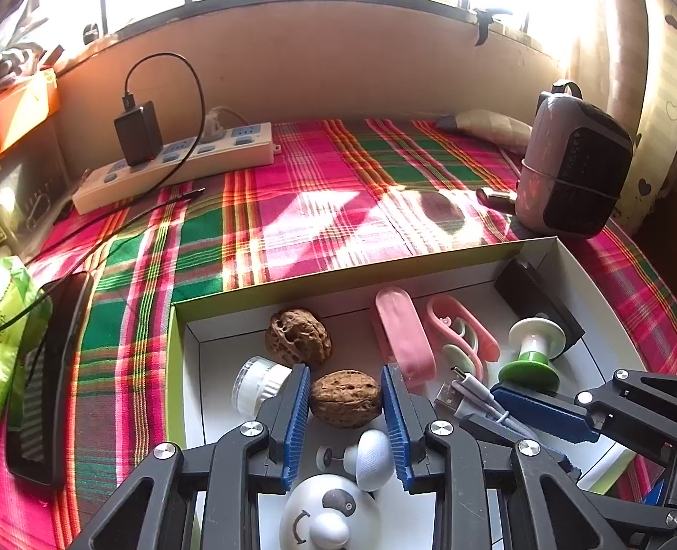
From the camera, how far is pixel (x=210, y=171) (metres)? approx. 0.269 m
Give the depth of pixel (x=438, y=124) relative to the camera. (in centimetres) approx. 38.4 cm
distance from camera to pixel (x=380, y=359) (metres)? approx. 0.141 m
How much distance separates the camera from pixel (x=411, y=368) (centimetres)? approx. 11.7 cm
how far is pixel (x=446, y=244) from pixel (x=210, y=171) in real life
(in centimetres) approx. 23.5 cm
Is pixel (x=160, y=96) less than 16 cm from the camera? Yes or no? no
